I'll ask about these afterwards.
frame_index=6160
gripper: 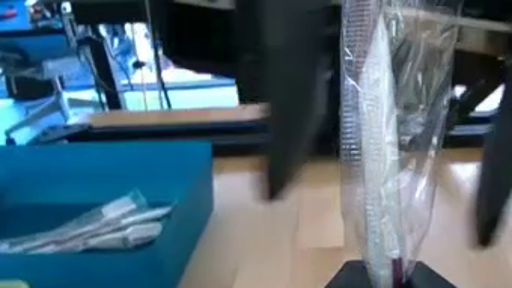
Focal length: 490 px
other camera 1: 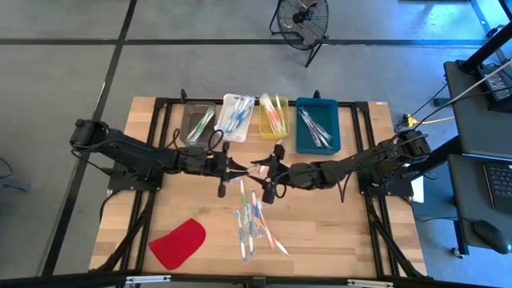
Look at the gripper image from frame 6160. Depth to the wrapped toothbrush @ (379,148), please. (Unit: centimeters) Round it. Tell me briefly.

It's 9 centimetres away.

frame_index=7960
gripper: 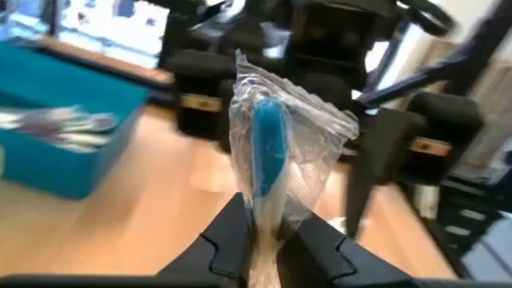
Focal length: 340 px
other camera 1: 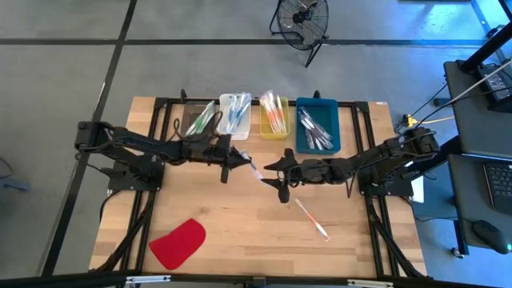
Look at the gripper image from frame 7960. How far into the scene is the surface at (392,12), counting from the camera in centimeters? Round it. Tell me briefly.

19 centimetres, roughly.

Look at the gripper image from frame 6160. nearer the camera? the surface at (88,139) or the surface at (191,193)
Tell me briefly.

That would be the surface at (191,193).

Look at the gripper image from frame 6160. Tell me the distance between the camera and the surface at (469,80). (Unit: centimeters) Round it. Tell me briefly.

16 centimetres.

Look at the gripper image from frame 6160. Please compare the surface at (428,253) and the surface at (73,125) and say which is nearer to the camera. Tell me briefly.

The closer one is the surface at (428,253).

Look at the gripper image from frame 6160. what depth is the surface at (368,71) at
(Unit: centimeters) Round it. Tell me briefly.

10 centimetres or so.

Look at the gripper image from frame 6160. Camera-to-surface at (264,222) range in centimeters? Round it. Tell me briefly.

It's 49 centimetres away.

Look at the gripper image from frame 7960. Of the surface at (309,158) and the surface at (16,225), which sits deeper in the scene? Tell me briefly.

It would be the surface at (16,225).

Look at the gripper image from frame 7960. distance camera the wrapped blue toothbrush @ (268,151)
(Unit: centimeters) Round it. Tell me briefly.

Its depth is about 8 centimetres.

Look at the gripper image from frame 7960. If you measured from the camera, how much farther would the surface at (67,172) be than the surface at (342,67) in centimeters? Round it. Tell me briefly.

My estimate is 9 centimetres.

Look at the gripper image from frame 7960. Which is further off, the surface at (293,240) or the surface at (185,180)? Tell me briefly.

Farther: the surface at (185,180)

